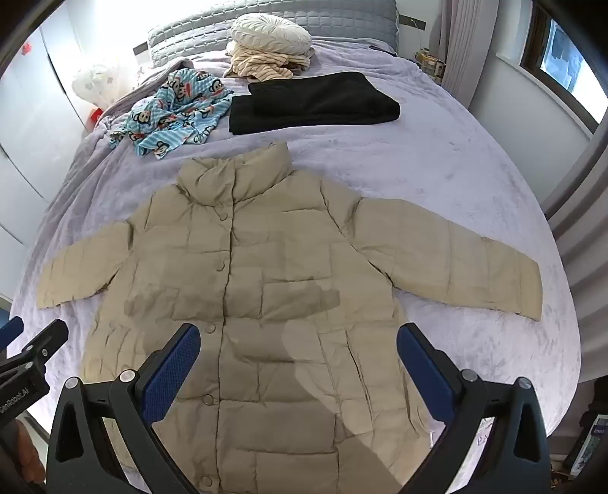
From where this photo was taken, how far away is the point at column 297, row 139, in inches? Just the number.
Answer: 20.2
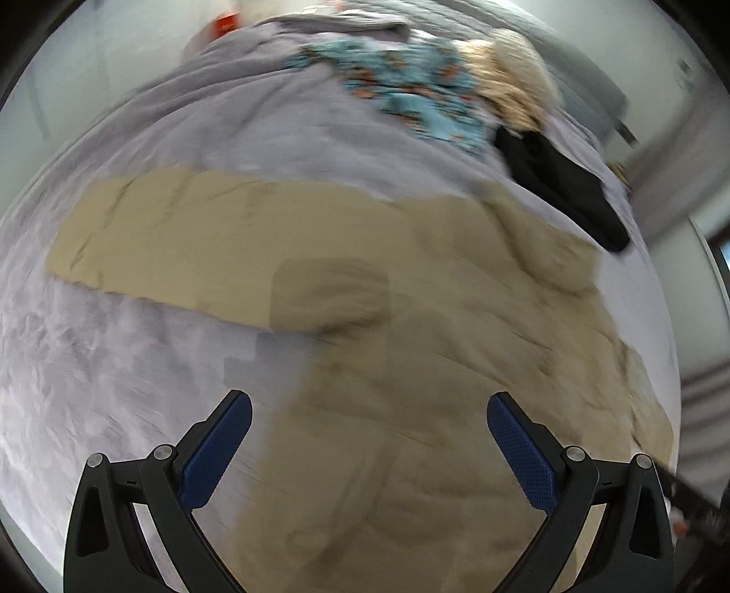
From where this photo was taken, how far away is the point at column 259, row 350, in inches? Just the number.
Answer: 8.6
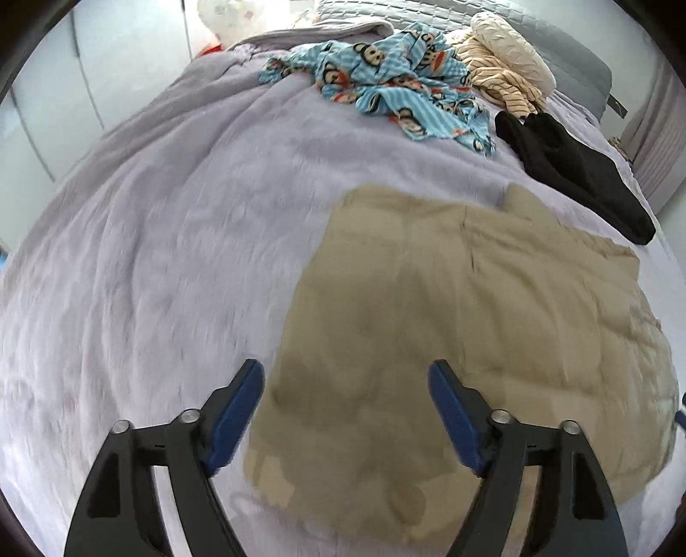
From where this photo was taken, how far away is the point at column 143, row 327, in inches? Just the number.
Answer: 6.7
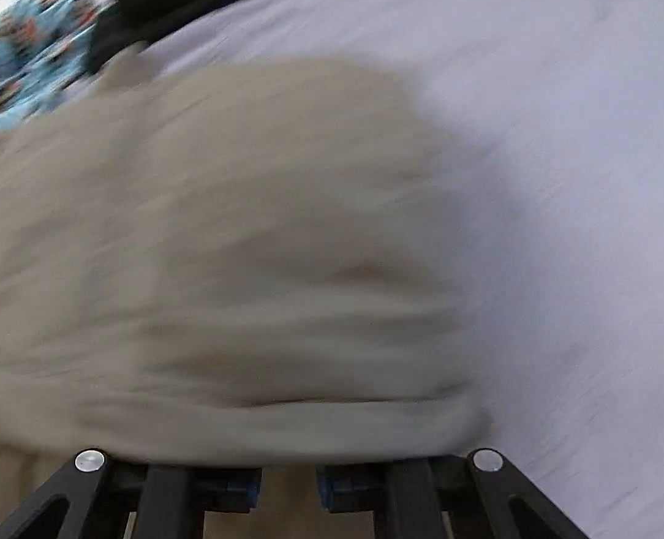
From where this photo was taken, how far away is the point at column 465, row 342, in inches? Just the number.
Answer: 5.9
